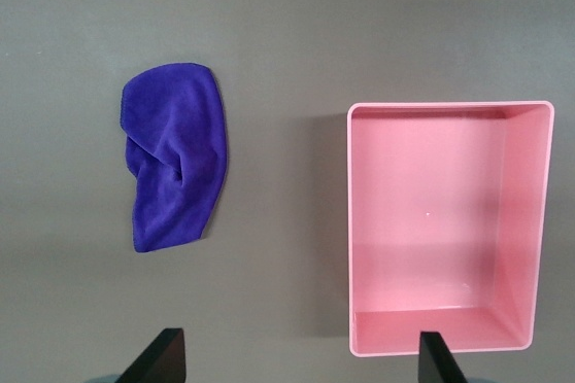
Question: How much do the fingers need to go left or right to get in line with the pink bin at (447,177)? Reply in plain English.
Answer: That's 17.9 centimetres to the right.

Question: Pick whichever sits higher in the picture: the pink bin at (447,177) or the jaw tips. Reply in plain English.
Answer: The pink bin at (447,177) is higher in the picture.

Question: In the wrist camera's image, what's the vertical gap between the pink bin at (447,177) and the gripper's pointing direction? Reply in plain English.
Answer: Should be 3.6 centimetres up.

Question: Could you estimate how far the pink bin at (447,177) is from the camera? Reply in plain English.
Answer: I'd estimate 56.9 centimetres.

